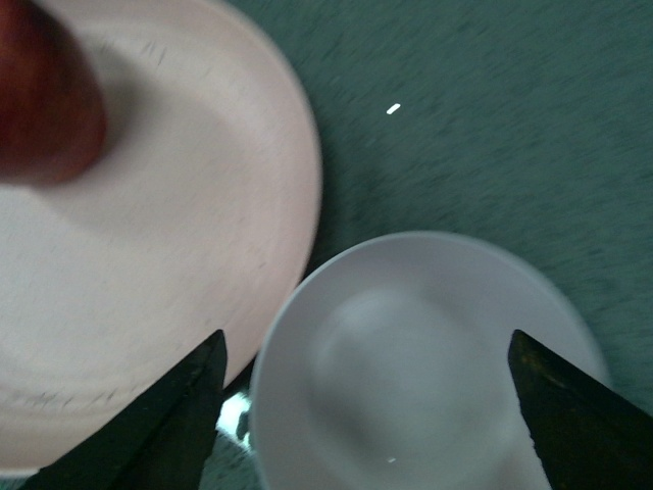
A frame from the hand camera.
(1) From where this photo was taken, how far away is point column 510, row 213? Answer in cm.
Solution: Somewhere near 19.5 centimeters.
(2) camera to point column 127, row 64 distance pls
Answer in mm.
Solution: Somewhere near 216 millimeters.
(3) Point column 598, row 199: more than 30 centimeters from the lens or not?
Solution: No.
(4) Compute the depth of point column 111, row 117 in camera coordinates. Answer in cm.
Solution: Its depth is about 21.2 centimeters.
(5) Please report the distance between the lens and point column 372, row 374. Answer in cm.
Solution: Around 17.8 centimeters.
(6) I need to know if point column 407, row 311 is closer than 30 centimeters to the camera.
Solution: Yes.
